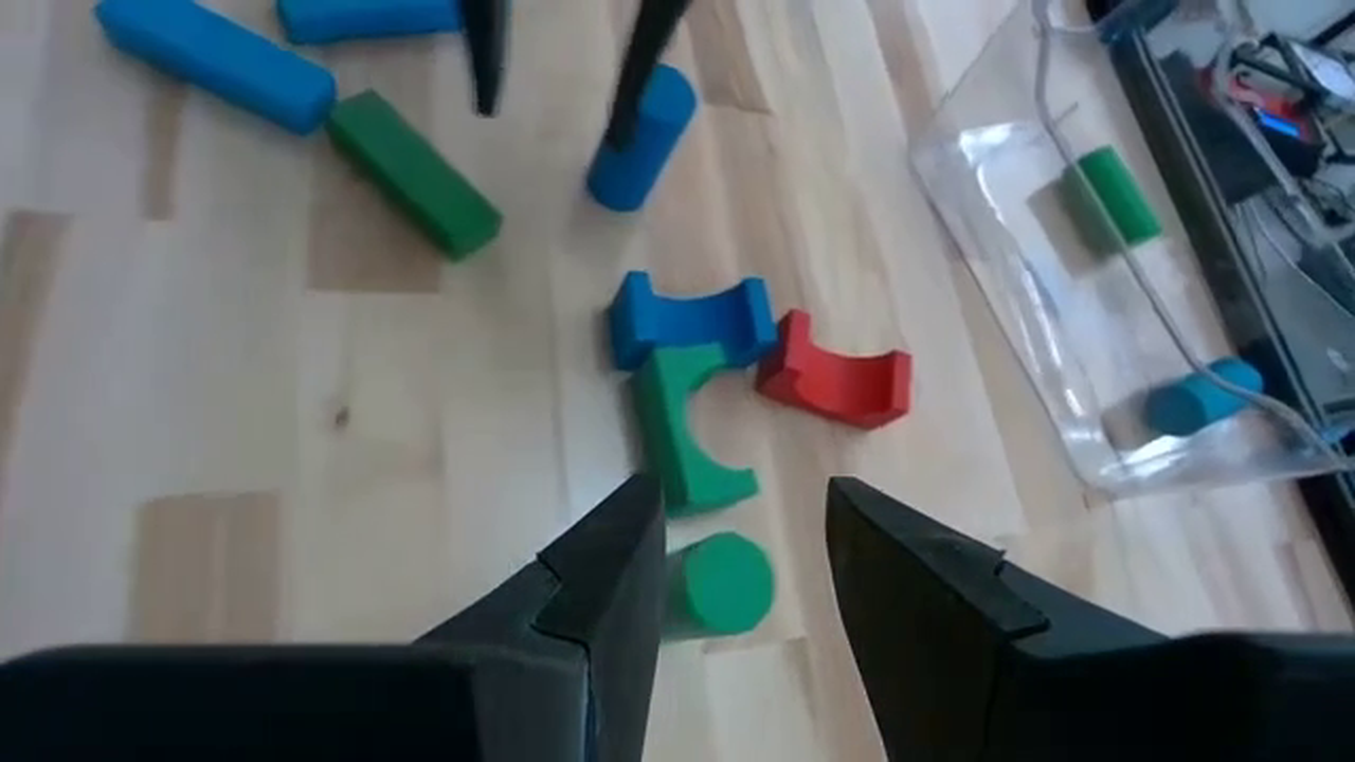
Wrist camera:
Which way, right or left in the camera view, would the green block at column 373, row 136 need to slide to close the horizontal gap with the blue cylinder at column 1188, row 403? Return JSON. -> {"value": "right"}
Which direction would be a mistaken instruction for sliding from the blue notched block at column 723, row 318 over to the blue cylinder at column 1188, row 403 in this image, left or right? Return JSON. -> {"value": "left"}
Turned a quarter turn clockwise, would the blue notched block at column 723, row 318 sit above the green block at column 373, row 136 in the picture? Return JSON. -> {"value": "no"}
